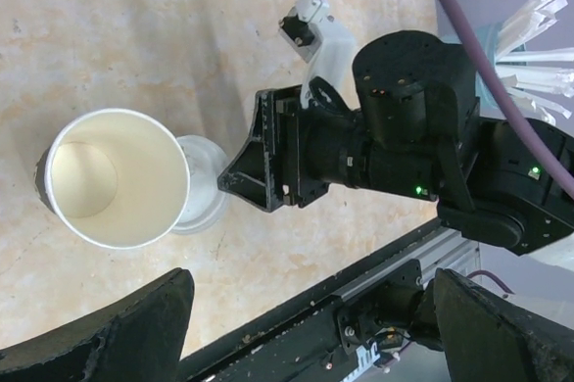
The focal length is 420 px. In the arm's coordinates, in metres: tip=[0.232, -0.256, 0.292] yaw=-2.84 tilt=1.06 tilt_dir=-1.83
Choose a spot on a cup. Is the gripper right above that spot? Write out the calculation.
Cup: at (116, 175)
Spot straight below the gripper: (129, 245)
Offset right in the image ≈ 0.026 m (measured in the arm's xy plane; from this camera angle, the point appears left of the landing spot)
Offset up in the image ≈ 0.052 m
Image right, in the arm's axes = (cos(yaw), sin(yaw)) = (cos(-2.84), sin(-2.84)) = (-0.955, -0.297)
Image up, in the arm's axes = (-sin(yaw), cos(yaw)) = (0.297, -0.955)
Move = offset right × image right + offset up × image up = 0.026 × (-0.955, -0.297) + 0.052 × (0.297, -0.955) = (-0.009, -0.057) m
New position = tip + move = (0.232, -0.256) + (-0.009, -0.057) = (0.223, -0.313) m
Distance to move = √((-0.009)² + (-0.057)²) = 0.058 m
Lined up (within 0.02 m)? 0.058 ≥ 0.02, so no
